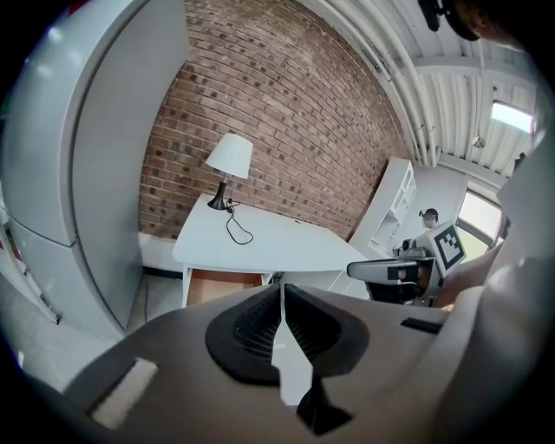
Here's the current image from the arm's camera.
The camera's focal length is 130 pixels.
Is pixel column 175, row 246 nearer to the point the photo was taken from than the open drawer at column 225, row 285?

yes

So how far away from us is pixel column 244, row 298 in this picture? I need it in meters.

0.075 m

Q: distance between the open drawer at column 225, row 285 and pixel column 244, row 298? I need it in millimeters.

549 mm

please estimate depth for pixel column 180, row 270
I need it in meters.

0.878 m

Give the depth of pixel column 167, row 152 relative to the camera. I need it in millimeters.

572 mm

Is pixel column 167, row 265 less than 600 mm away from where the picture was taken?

no

